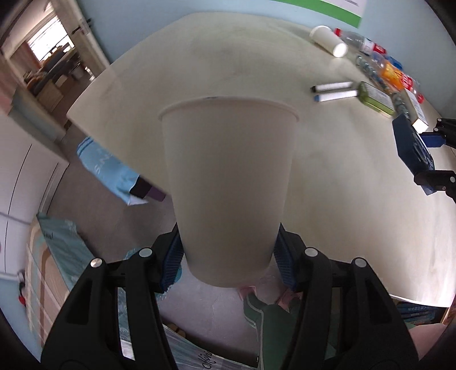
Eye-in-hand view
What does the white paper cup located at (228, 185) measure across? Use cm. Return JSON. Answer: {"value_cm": 6}
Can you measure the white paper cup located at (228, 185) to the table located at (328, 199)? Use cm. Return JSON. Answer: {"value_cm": 19}
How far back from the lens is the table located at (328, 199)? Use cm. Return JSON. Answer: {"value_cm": 21}
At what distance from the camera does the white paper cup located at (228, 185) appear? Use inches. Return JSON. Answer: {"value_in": 3}
